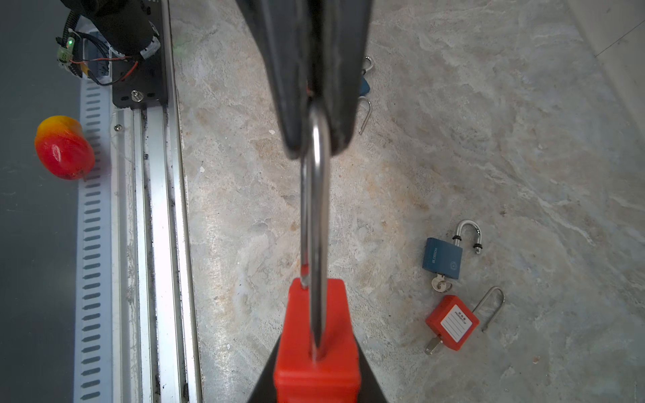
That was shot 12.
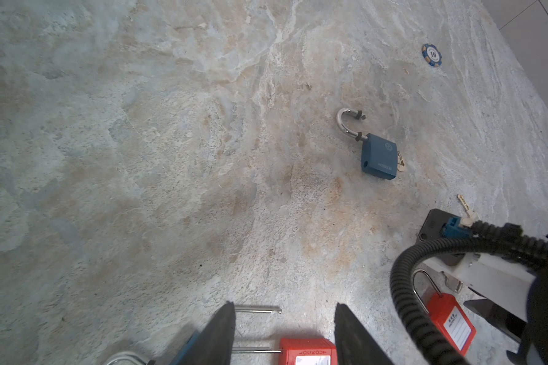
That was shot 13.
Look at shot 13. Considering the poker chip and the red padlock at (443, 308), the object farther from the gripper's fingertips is the poker chip.
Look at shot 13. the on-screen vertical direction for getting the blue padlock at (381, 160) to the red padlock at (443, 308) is down
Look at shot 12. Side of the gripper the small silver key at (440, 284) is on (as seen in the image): right
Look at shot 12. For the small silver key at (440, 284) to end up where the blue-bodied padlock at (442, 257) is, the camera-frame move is 0.0 centimeters right, 3.3 centimeters up and 0.5 centimeters back.
